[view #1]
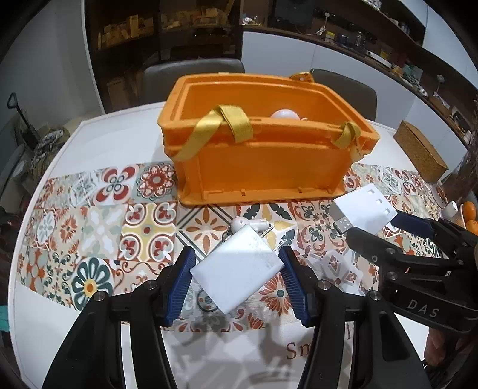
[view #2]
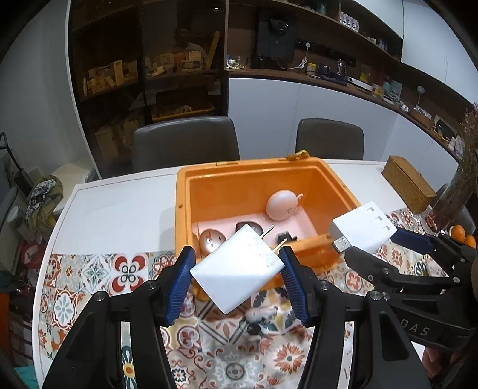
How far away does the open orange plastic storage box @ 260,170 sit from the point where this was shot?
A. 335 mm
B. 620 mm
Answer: A
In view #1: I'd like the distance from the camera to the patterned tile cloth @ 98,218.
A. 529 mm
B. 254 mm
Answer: B
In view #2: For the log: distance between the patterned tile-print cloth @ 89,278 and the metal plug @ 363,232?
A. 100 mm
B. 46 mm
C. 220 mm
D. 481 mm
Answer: D
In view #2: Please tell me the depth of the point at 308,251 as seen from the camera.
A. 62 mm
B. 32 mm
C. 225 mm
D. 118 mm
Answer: C
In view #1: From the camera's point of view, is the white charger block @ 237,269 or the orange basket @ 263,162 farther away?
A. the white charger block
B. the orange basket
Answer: B
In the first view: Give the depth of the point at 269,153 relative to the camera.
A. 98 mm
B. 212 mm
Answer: B
